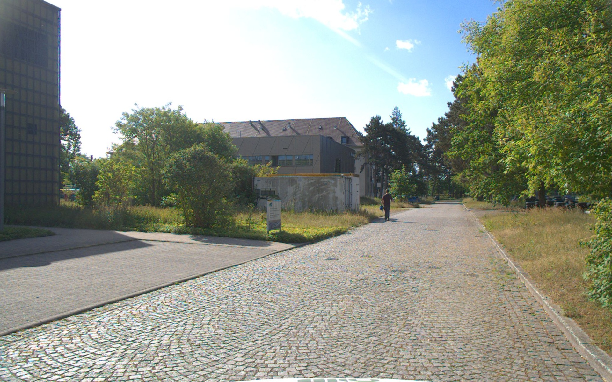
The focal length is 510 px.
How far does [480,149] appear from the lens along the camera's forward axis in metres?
33.5

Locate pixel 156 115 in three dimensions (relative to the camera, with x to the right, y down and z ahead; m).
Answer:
(-10.50, -4.71, 34.84)

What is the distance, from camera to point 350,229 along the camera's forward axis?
76.4ft

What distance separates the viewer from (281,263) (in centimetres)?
1122

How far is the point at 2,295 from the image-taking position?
286 inches

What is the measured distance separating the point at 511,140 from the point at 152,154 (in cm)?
3278

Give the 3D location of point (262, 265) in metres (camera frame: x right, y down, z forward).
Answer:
(-1.02, 1.58, 10.89)

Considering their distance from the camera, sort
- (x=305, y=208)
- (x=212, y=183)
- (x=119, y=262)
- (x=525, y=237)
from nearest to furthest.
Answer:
(x=119, y=262) < (x=525, y=237) < (x=212, y=183) < (x=305, y=208)

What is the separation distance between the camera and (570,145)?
6050mm

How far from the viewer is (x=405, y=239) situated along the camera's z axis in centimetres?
1772

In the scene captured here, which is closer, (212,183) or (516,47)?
(516,47)

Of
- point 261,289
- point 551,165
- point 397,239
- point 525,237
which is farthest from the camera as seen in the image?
point 397,239

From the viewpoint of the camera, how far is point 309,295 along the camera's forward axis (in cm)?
764

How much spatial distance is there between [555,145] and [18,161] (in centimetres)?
2416

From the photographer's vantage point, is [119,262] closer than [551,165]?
No

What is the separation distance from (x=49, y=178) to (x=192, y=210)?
10636 millimetres

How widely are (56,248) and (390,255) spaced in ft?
26.9

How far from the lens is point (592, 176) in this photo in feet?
23.9

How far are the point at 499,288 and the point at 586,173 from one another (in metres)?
3.13

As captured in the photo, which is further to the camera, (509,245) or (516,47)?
(509,245)

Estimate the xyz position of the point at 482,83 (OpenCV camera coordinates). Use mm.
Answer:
(2474, -1434, 7416)

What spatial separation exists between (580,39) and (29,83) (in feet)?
80.4

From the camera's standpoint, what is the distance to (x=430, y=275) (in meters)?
9.63
